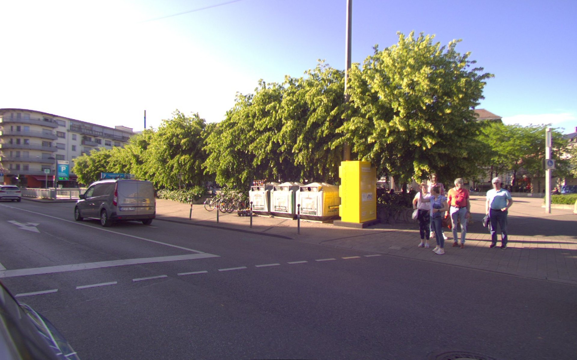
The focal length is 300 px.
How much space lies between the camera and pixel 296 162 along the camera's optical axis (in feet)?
45.5

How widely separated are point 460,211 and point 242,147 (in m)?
11.4

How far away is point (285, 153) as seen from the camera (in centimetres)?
1466

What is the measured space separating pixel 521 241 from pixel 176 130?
24617mm

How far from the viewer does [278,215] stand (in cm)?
1394

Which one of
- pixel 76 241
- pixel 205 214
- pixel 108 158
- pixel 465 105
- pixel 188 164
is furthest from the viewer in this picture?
pixel 108 158

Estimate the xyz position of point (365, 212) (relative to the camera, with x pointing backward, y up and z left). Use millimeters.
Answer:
(-11375, -1229, -3084)

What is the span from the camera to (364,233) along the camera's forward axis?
10.4m

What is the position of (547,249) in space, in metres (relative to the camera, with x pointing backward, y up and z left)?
(-7.90, -1.81, -6.94)

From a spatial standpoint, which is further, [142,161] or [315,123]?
[142,161]

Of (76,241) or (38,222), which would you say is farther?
(38,222)

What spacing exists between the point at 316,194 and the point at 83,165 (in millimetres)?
52281

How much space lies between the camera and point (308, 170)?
47.4 ft

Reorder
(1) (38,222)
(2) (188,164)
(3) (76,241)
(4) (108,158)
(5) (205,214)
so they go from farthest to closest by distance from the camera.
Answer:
(4) (108,158) → (2) (188,164) → (5) (205,214) → (1) (38,222) → (3) (76,241)

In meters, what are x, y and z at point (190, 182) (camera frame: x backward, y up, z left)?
(-25.03, -0.29, 7.80)

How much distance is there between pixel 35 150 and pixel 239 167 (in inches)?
2960

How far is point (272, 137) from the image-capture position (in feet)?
49.7

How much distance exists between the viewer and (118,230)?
1026cm

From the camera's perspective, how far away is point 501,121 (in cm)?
1112

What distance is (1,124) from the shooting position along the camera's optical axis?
230ft

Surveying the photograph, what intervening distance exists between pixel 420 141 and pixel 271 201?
6.83 metres

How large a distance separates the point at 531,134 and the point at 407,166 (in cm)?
5572

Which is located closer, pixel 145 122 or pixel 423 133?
pixel 423 133
